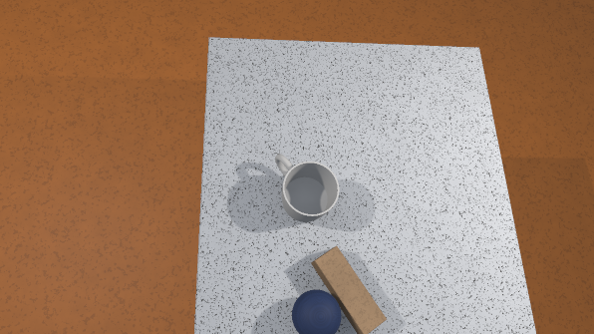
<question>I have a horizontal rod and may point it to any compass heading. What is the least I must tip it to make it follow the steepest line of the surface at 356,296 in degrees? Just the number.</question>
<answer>0</answer>
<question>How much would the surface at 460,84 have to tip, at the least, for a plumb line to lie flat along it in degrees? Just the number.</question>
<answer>90</answer>
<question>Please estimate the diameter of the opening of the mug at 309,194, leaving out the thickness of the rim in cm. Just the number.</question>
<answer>7.5</answer>
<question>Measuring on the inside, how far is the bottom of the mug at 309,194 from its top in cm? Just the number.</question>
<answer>5.9</answer>
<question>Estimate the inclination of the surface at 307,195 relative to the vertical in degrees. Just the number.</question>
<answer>90</answer>
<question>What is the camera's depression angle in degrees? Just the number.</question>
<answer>70</answer>
